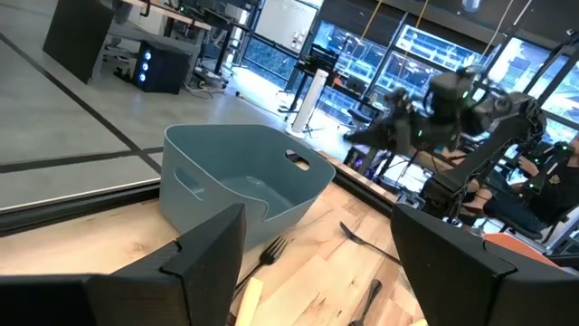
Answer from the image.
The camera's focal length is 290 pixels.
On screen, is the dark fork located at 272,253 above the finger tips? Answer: No.
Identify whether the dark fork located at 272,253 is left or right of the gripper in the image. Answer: Left!
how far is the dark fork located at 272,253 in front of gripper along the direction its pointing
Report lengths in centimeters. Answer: 26.9 centimeters forward.
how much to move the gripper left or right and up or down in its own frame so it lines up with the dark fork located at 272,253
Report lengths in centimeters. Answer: 4.1 centimeters left and 21.5 centimeters down.
